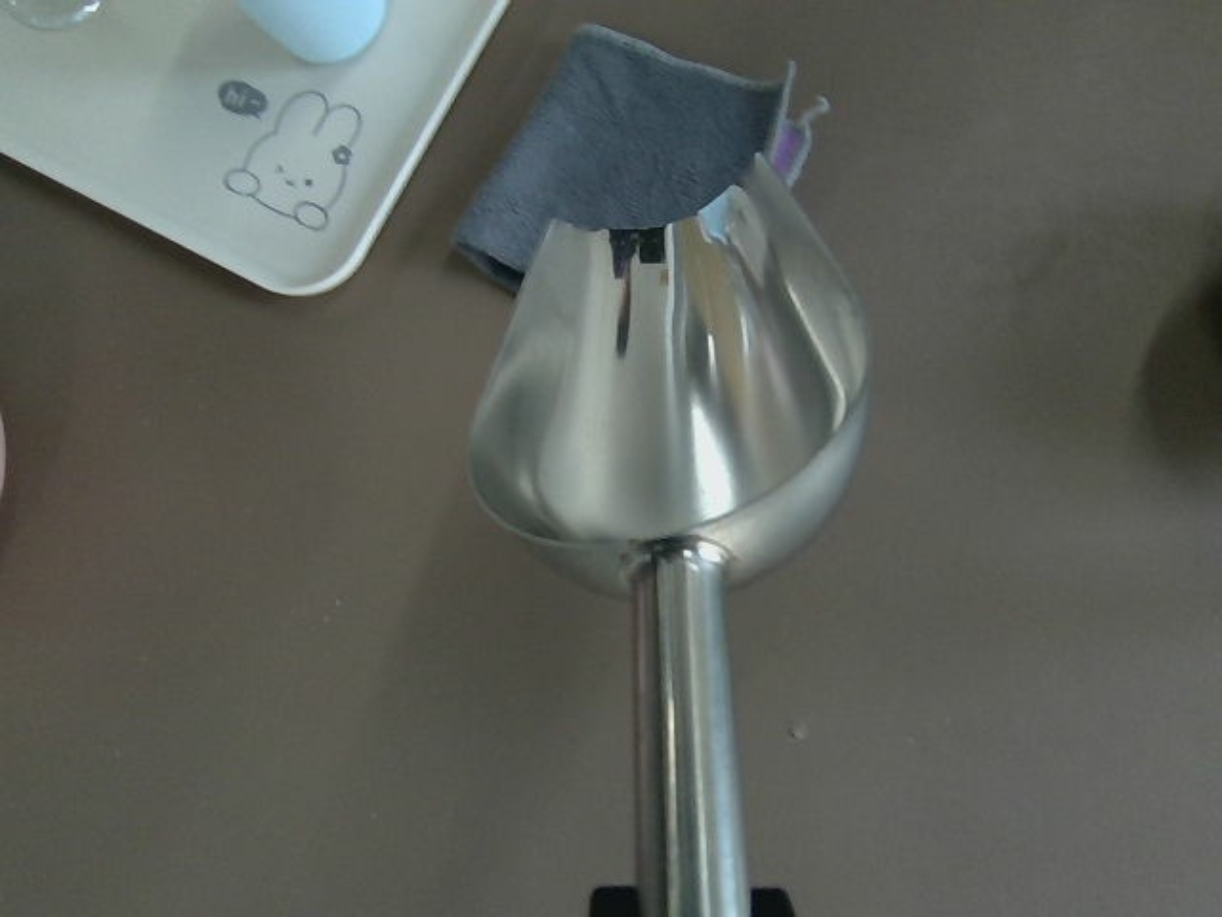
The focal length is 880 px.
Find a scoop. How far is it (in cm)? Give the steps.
Pixel: (669, 428)
Edge pixels: (473, 481), (783, 556)
Span in pixels = sqrt((783 - 473)**2 + (556 - 481)**2) = 319 px
True span ~ 5.7 cm
Distance = focal length * true span / span in pixels = 880 * 5.7 / 319 = 15.7 cm
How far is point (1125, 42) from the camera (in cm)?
40.2
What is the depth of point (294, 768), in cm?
39.9
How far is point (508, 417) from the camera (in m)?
0.165
